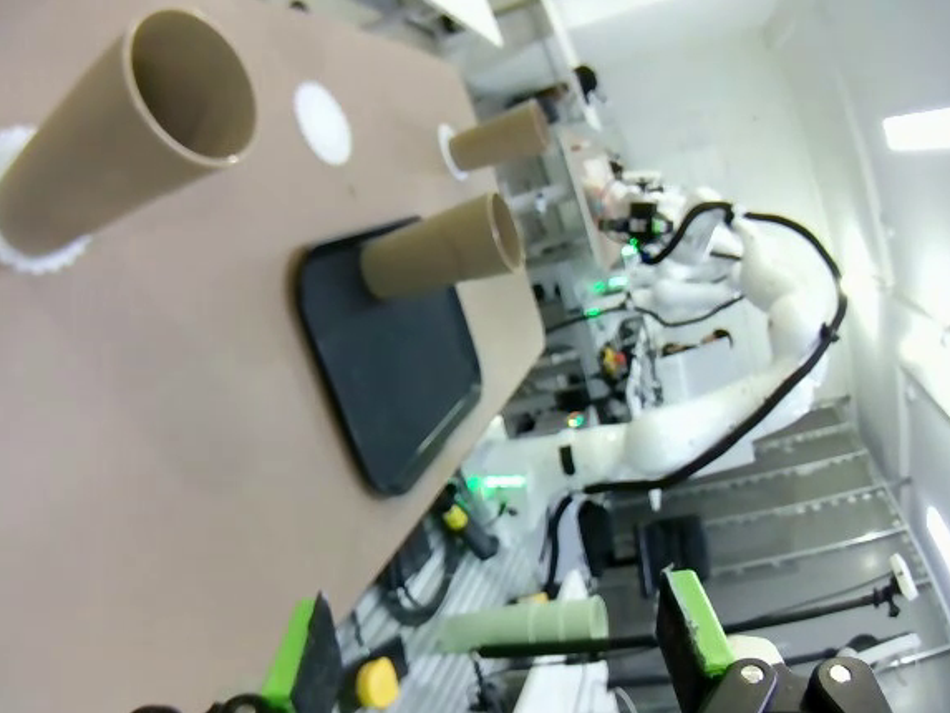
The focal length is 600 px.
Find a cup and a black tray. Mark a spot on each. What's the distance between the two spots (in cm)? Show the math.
Cup: at (471, 242), depth ≈ 56.3 cm
Black tray: at (398, 358), depth ≈ 66.1 cm
Gap across the image ≈ 13.2 cm
Depth gap = 66.1 − 56.3 = 9.8 cm
Distance = √(gap across the image² + depth gap²) = √(13.2² + 9.8²) = 16.4 cm
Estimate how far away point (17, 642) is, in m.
0.237
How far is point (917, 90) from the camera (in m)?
2.277
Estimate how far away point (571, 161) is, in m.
2.144
